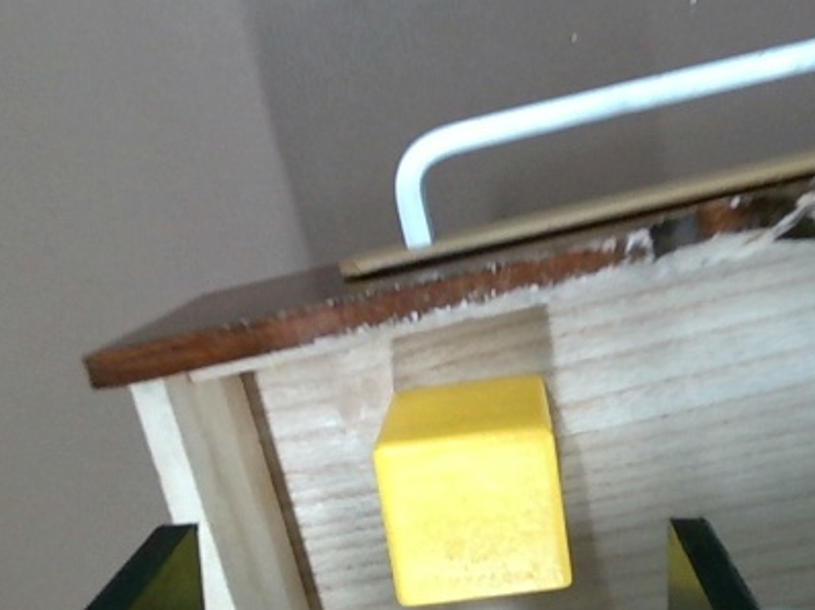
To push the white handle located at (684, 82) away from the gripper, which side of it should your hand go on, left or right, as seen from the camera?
left

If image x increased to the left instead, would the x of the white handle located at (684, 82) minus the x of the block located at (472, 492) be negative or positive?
negative

